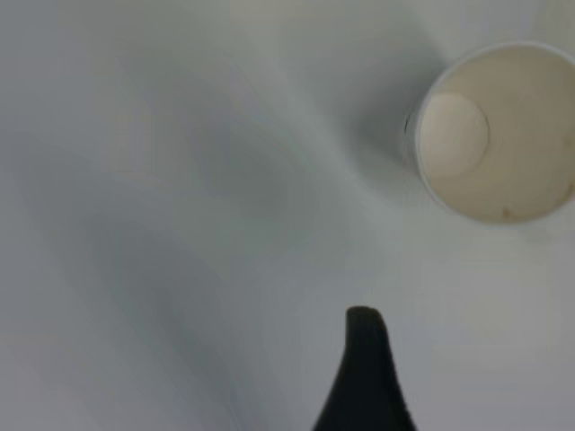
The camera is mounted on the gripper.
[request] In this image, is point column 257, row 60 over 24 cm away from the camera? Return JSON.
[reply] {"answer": true}
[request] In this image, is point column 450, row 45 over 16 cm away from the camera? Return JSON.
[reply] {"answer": true}
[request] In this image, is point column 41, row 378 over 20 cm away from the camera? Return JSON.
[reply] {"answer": true}
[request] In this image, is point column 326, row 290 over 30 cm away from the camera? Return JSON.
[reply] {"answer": true}
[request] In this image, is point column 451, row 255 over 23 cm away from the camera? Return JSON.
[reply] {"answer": true}
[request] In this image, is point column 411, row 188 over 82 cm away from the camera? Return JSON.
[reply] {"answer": false}
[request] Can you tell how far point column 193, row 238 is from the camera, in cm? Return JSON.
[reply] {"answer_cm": 39.7}
